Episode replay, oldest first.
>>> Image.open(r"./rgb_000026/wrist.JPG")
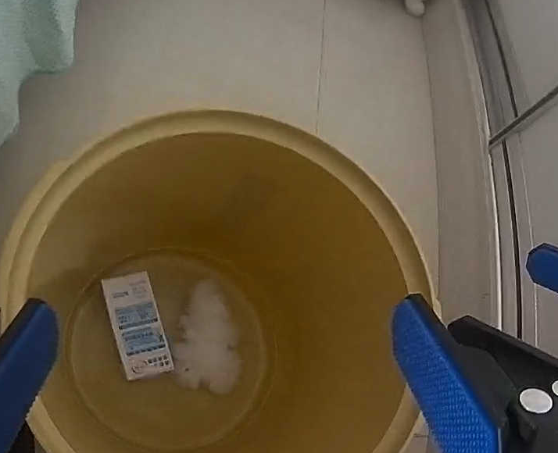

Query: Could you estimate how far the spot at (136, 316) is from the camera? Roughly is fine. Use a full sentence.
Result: The camera depth at the spot at (136, 316) is 49 cm.
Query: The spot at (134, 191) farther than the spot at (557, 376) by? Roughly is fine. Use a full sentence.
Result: Compared with the spot at (557, 376), the spot at (134, 191) is farther from the lens by 24 cm.
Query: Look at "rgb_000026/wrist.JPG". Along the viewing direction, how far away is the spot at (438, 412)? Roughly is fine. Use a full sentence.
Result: The estimated depth of the spot at (438, 412) from the camera is 9 cm.
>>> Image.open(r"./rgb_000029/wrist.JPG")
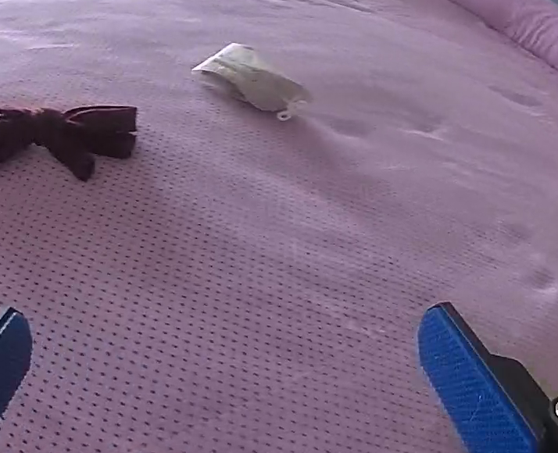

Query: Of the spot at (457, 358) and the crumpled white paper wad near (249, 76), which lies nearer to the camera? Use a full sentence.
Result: The spot at (457, 358) and the crumpled white paper wad near (249, 76) differ in depth, and the closer of them is the spot at (457, 358).
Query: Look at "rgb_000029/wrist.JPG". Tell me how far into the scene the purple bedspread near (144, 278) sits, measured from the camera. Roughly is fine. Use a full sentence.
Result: The range from the camera to the purple bedspread near (144, 278) is 21 cm.
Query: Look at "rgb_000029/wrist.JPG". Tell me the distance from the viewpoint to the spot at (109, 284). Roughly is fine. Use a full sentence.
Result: The distance between the camera and the spot at (109, 284) comes out to 20 cm.
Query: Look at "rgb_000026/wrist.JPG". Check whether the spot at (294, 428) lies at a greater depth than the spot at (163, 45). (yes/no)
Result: No.
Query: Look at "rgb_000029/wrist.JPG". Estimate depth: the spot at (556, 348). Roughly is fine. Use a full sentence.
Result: Along the camera's viewing axis, the spot at (556, 348) is 27 cm out.
